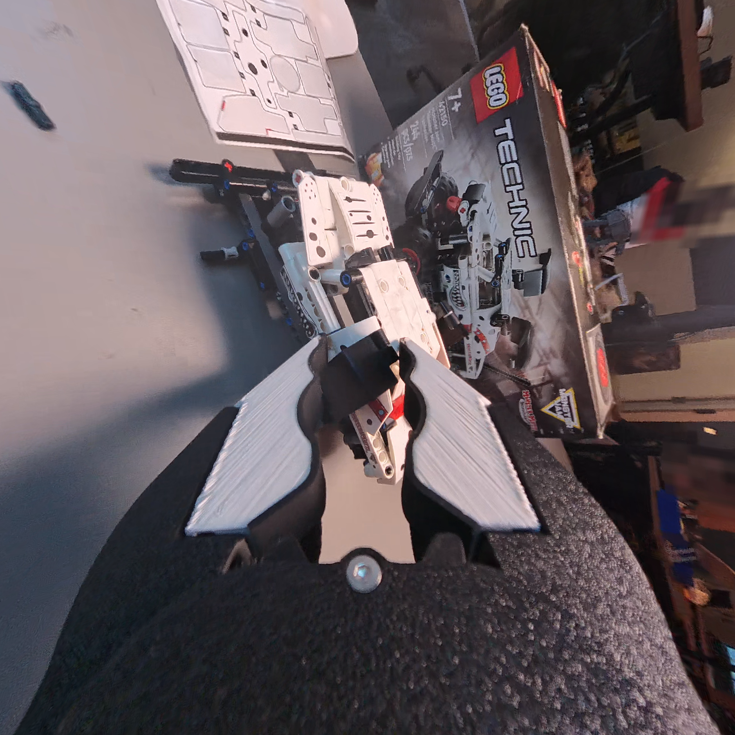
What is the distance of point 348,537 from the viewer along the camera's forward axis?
0.742 ft

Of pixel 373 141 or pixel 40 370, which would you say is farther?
pixel 373 141

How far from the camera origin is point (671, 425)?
3708 mm

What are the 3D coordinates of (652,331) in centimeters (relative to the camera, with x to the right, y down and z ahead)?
(29.6, -3.7, 32.9)

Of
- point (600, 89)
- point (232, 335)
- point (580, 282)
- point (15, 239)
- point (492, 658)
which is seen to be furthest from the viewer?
point (600, 89)

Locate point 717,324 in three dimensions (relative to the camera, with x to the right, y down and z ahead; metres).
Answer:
(0.334, -0.040, 0.303)

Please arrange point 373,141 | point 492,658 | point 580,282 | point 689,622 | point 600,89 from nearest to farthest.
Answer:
point 492,658 < point 580,282 < point 373,141 < point 600,89 < point 689,622

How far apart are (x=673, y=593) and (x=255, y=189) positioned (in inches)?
149.93

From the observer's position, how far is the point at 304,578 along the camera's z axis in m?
0.050

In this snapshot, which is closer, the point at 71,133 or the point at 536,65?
the point at 71,133

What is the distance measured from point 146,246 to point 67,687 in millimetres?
170

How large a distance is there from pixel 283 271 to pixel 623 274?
176.4 centimetres

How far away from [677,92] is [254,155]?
1.468 meters

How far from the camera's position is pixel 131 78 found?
162mm

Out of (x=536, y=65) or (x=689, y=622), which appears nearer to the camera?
(x=536, y=65)

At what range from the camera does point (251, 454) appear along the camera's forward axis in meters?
0.078

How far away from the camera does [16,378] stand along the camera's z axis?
12.1 centimetres

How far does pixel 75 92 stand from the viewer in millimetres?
145

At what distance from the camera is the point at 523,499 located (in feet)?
0.221

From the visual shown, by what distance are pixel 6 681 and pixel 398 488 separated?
0.737 feet

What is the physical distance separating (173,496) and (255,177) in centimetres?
18.7

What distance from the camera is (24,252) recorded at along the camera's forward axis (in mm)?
127

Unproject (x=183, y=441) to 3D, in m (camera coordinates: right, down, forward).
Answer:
(-0.093, 0.038, 0.159)
